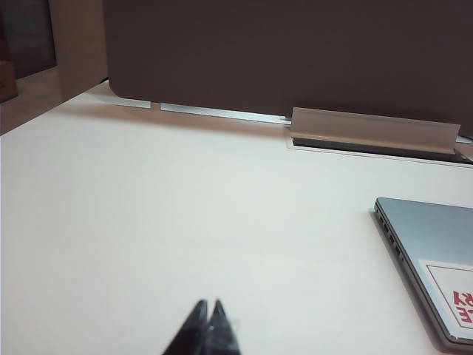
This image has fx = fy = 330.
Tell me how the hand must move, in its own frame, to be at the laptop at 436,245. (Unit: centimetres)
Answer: right 22.6, down 17.2 and forward 23.5
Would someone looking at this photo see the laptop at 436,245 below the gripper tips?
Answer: no
